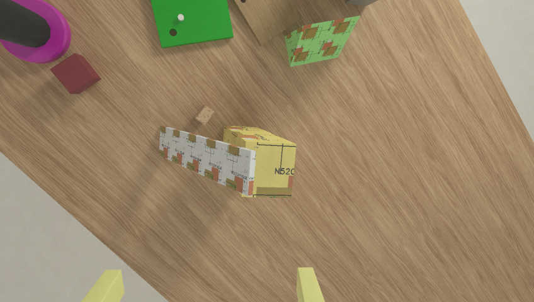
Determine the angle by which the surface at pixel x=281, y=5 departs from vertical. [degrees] 90°
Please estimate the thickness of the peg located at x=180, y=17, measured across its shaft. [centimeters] 0.9 centimeters
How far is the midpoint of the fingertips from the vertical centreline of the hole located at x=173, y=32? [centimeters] 19.3 centimeters
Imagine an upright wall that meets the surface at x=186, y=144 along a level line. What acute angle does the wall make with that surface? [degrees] 25°
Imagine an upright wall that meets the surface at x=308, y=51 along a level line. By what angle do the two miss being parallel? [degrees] 29°
